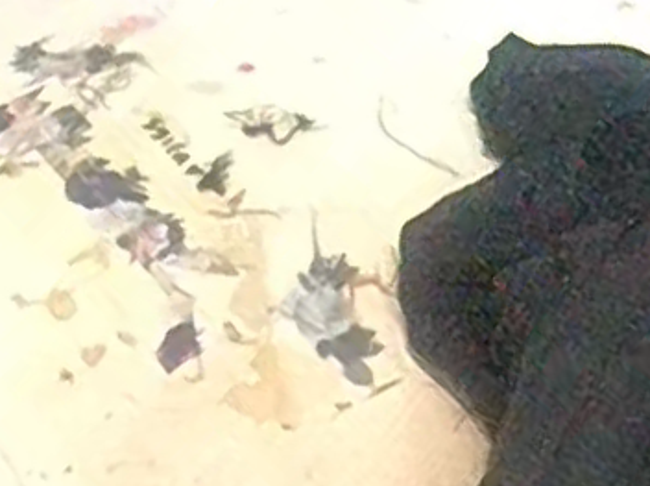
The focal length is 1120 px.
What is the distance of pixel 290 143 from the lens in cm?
50.6

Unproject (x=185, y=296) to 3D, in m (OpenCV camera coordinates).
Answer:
(-0.055, 0.021, 0.446)

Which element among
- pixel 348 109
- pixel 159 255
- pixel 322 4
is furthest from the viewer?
pixel 322 4

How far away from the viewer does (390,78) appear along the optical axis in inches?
21.12

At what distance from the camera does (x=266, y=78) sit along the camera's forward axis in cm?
54.3

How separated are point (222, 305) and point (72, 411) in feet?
0.229

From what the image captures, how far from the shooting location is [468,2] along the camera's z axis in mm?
573

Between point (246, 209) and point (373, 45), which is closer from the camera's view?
point (246, 209)

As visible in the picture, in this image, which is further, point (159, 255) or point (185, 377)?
point (159, 255)

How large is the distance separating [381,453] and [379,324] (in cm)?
5.8

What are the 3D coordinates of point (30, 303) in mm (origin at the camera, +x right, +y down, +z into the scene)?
(-118, 24, 448)

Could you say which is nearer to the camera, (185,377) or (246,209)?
(185,377)

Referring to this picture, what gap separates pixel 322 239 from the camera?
1.523 ft

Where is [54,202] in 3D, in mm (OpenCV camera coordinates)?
(-118, -18, 486)

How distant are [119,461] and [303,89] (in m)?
0.212

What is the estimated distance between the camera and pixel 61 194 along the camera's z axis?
49.0 centimetres

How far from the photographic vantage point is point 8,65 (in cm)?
55.4

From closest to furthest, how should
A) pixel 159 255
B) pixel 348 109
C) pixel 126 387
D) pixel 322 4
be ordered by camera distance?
pixel 126 387 → pixel 159 255 → pixel 348 109 → pixel 322 4

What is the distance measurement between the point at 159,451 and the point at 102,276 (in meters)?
0.088

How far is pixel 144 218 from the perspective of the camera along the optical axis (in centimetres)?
47.7

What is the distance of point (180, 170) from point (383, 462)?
0.561 feet

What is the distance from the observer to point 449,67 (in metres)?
0.536

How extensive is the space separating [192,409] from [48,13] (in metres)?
0.265
